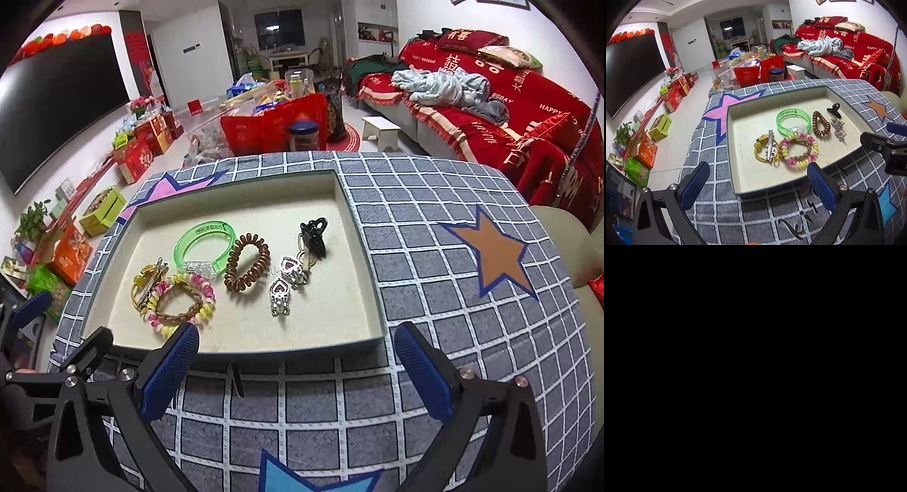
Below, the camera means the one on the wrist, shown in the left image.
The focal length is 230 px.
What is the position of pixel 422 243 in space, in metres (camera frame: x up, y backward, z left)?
(0.017, -0.229, -0.140)

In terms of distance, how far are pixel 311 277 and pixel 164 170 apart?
2095 millimetres

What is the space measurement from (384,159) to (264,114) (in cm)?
40.0

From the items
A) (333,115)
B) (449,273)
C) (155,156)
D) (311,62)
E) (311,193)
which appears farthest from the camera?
(311,62)

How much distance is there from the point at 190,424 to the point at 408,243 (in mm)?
272

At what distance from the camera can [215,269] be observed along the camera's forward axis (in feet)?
0.72

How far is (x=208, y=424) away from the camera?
0.14 meters

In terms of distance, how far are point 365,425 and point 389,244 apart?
0.18 m

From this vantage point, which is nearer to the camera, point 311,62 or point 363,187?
point 363,187

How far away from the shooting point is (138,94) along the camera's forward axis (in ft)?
6.52

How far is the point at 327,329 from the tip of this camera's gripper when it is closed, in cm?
6.2

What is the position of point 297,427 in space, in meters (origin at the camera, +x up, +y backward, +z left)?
(-0.122, -0.136, -0.001)

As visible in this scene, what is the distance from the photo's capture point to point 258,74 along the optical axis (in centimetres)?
415.2

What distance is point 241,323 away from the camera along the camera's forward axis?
0.19m

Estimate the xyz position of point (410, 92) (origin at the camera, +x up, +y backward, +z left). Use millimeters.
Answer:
(1083, -1089, -746)

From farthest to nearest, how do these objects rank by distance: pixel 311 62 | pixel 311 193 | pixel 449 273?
pixel 311 62
pixel 311 193
pixel 449 273

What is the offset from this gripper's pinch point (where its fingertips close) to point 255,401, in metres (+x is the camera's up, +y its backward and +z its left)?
(-0.071, -0.022, 0.032)

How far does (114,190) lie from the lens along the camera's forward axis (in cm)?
135.0

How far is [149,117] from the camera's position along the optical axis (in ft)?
5.82

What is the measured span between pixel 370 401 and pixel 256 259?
16.9 centimetres

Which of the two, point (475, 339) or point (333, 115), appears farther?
point (333, 115)

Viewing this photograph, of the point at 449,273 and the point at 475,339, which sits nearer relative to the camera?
the point at 475,339

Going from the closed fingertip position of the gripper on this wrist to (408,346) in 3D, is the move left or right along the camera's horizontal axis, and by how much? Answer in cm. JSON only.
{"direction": "right", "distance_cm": 4.9}

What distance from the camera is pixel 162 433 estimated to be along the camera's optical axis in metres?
0.13

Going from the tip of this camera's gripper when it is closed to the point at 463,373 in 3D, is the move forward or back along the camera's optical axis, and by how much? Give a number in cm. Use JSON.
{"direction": "back", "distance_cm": 7.0}

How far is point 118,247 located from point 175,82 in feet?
15.91

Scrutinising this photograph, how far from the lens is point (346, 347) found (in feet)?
0.48
